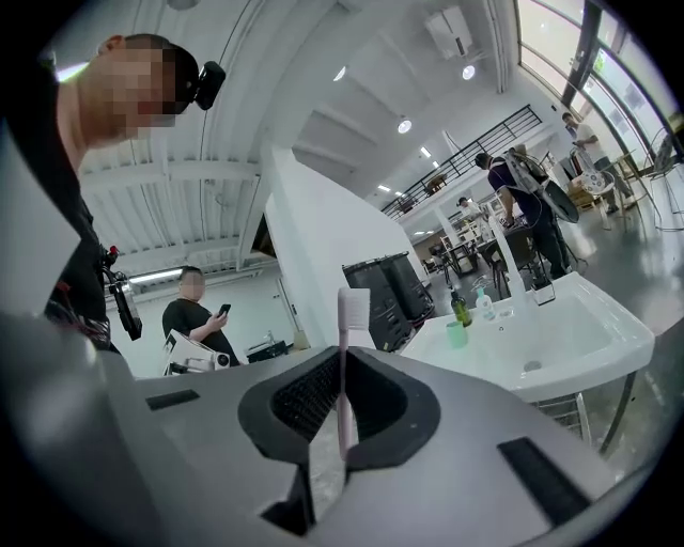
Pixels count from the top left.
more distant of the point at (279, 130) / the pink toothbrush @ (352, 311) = point at (279, 130)
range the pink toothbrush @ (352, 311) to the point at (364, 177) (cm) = 687
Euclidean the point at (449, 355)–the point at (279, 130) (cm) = 195
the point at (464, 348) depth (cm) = 47
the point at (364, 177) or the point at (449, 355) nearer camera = point at (449, 355)
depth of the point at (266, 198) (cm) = 195
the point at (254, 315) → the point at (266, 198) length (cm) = 280
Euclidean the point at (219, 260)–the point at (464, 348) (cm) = 422
